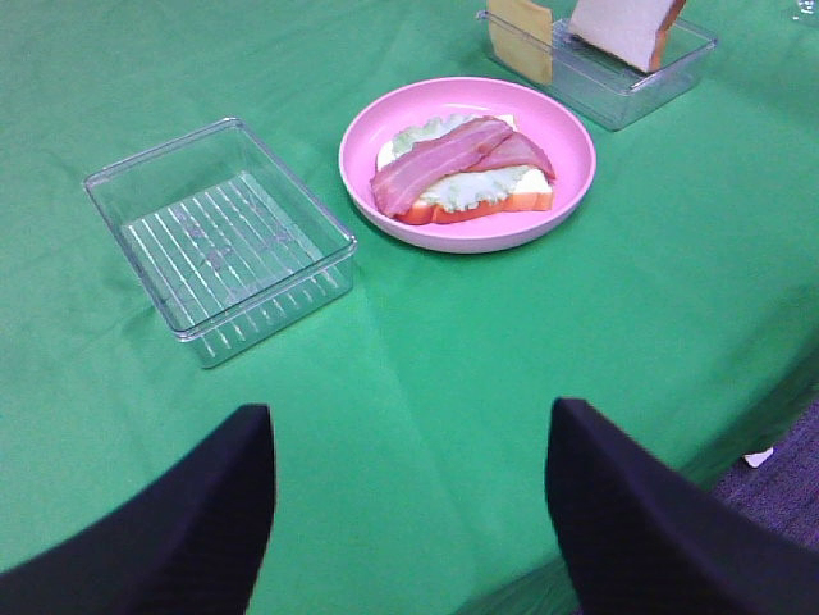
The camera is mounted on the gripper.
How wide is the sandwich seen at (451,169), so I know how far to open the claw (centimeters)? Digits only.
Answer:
14.6
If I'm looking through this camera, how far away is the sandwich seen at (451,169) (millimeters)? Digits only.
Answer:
509
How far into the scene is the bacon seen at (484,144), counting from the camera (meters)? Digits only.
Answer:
0.519
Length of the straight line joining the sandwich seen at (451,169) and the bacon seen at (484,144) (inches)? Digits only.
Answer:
1.5
